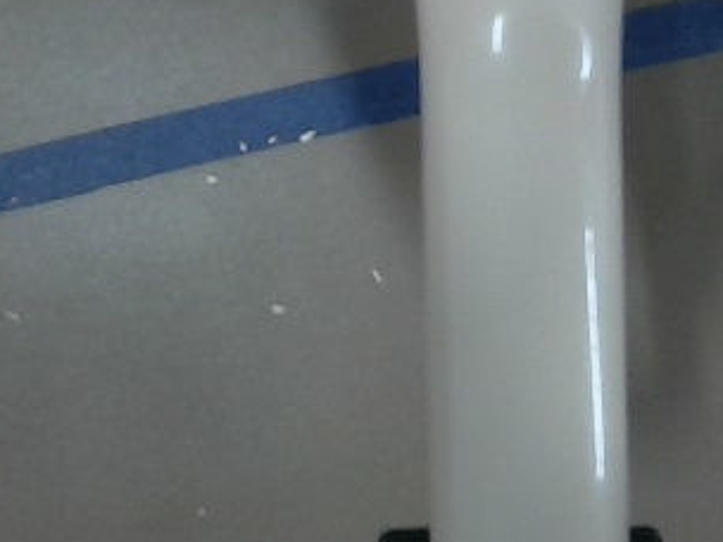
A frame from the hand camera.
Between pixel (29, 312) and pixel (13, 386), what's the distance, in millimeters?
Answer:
Approximately 16 mm.
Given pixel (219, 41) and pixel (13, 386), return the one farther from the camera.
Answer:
Pixel (13, 386).
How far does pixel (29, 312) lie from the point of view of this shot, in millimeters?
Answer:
Approximately 201 mm.
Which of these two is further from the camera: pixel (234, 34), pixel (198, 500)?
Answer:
Pixel (198, 500).
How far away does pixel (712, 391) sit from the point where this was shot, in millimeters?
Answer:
Approximately 207 mm.
